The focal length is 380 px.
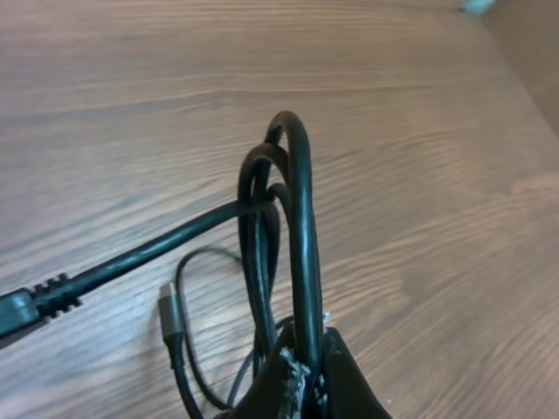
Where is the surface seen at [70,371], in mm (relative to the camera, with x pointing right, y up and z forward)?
(-145, -113, 277)

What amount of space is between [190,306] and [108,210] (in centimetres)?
10.6

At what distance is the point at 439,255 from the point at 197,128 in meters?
0.317

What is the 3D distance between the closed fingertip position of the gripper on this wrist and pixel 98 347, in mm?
249

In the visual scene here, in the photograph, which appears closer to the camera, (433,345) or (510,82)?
(433,345)

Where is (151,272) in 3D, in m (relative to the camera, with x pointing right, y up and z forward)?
(-0.104, -0.052, 0.323)

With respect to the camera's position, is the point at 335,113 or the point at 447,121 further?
the point at 447,121

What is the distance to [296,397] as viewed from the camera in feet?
0.214

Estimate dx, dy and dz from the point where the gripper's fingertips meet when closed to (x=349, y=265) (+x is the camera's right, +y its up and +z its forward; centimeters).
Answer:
(6.6, -2.6, 30.0)

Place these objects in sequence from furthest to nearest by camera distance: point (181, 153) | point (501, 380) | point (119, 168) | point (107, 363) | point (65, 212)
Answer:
point (501, 380) > point (181, 153) > point (119, 168) > point (65, 212) > point (107, 363)

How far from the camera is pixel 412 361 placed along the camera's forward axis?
37.6cm

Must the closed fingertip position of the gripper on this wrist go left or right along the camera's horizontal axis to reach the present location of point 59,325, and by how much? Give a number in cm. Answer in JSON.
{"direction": "left", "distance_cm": 16.5}

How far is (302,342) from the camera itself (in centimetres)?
7.9

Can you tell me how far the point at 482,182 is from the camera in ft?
1.773

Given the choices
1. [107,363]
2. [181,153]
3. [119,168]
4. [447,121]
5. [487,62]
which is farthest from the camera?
[487,62]

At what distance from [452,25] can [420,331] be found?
0.610 meters

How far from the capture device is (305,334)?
3.14 inches

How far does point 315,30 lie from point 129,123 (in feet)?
0.995

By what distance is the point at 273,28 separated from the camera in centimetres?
50.1

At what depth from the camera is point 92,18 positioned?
0.404 m

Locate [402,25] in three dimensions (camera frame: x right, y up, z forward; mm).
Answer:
(211, 317, 629)

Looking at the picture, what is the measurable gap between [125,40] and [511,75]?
0.707 metres

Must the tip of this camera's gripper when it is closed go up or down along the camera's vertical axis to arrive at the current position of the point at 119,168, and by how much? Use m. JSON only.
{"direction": "up", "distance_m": 0.070}

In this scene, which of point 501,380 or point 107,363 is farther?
point 501,380

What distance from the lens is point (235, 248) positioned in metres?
0.358

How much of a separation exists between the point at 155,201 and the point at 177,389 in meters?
0.157

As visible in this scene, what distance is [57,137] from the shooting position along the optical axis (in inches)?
13.43
